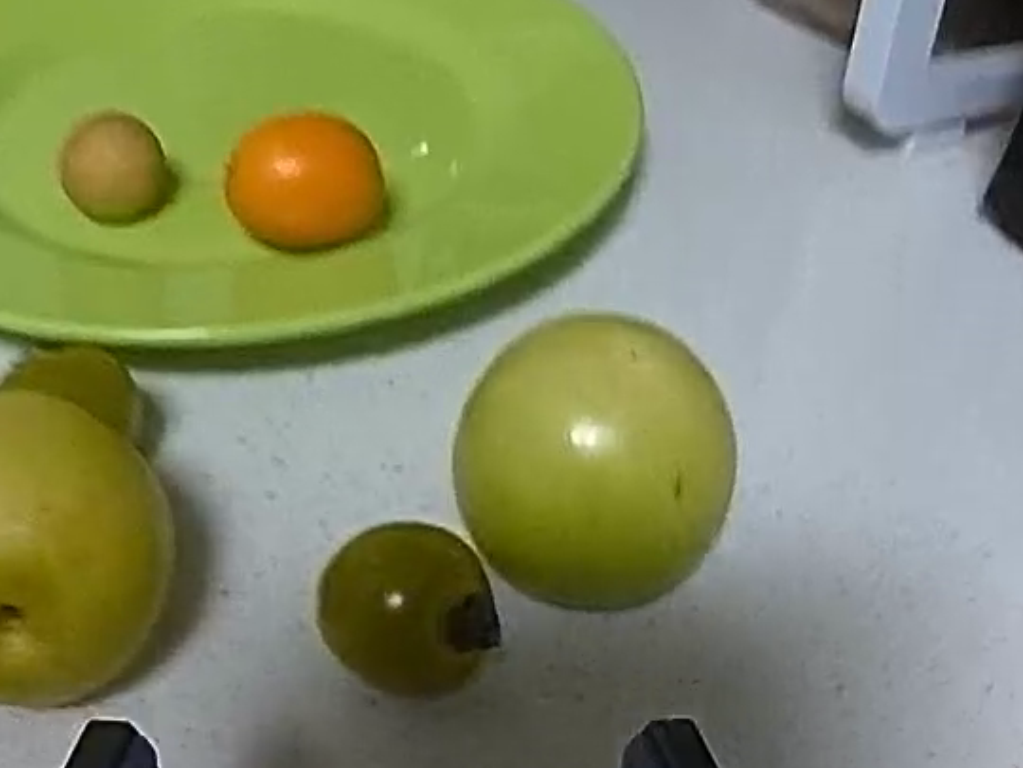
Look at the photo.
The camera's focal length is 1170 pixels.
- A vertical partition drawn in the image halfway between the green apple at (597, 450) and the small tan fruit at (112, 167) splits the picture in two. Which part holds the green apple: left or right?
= right
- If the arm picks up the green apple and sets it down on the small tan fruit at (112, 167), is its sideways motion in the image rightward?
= no
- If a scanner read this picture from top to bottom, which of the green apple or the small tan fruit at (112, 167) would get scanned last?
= the green apple
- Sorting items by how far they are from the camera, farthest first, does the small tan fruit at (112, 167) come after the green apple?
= no
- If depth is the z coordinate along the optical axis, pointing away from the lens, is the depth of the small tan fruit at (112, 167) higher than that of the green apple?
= yes
